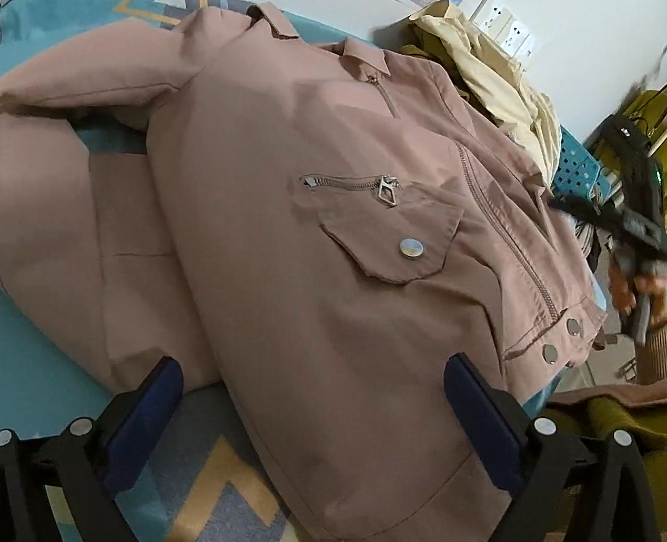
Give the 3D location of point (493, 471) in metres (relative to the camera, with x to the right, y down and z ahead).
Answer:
(0.045, 0.055, 0.068)

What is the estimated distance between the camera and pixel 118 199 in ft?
0.436

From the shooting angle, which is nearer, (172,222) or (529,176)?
(172,222)

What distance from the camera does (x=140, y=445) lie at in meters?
0.067

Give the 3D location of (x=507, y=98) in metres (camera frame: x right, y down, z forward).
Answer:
(0.307, -0.294, 0.442)

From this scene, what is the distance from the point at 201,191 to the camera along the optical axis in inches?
5.50

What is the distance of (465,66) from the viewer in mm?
403

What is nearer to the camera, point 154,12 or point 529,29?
point 154,12

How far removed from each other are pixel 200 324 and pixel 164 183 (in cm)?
7.4

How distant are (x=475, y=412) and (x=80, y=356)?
141mm

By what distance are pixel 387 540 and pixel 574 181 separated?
1077 mm

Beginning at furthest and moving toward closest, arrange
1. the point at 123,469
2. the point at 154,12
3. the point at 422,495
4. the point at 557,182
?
the point at 557,182, the point at 154,12, the point at 422,495, the point at 123,469

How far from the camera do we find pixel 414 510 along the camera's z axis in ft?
0.305

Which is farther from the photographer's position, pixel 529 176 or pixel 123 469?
pixel 529 176

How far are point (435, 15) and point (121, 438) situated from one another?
62.5 centimetres

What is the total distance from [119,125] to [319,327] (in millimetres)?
182

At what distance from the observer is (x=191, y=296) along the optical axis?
0.132 meters

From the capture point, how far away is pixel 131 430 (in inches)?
2.55

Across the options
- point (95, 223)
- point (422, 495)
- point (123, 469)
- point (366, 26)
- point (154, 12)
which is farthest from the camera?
point (366, 26)

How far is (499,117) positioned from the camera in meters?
0.451

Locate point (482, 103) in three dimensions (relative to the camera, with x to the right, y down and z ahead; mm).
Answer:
(248, -270, 439)

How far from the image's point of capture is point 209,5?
0.985 feet

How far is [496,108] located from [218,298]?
0.534m
